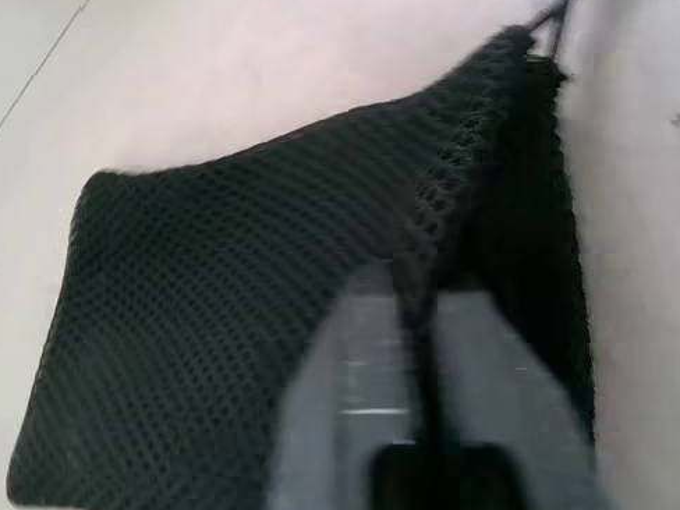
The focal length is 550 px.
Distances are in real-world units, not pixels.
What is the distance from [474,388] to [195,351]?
0.066m

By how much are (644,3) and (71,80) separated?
0.174 meters

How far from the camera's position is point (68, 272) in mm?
140

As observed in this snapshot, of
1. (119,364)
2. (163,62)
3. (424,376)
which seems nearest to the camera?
(424,376)

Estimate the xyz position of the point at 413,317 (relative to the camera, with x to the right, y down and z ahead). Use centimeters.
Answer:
(0.9, 0.8, 7.1)

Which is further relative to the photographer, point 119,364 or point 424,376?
point 119,364

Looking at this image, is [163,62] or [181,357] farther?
[163,62]

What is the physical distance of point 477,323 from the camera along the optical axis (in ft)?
0.222

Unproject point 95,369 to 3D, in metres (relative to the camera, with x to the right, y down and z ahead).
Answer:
(-0.054, 0.025, 0.123)

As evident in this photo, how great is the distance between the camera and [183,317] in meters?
0.114

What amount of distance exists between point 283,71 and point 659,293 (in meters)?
0.100

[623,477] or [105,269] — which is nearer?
[623,477]

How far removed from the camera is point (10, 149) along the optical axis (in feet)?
0.649

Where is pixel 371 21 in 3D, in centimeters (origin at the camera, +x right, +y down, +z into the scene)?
(0.8, -5.6, 13.0)

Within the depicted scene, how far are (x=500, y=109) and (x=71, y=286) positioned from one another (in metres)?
0.111

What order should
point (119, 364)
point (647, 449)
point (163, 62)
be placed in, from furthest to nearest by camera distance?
1. point (163, 62)
2. point (119, 364)
3. point (647, 449)

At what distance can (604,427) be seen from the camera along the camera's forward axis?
0.091 metres

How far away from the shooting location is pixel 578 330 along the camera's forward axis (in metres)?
0.081

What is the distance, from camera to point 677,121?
94 millimetres

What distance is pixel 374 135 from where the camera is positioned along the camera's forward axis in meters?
0.100

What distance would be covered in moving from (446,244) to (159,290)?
70 mm

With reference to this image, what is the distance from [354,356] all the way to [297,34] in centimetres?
10.4

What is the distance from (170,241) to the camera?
0.123 m
